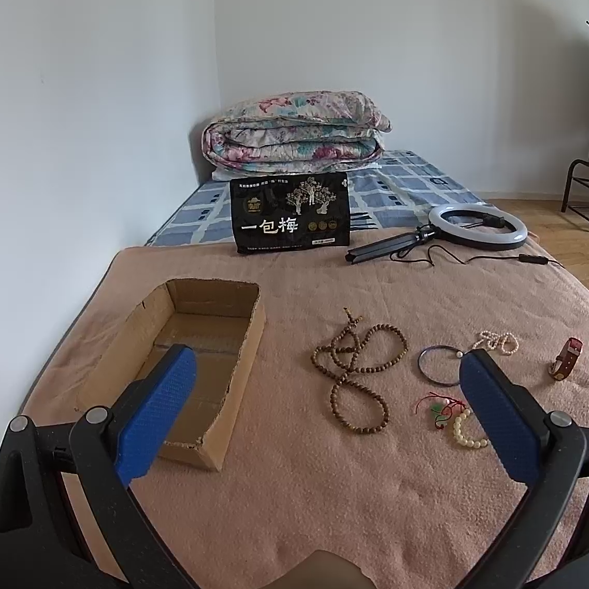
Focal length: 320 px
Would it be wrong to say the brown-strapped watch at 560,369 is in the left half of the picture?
yes
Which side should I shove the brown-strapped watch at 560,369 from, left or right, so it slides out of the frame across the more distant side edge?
right
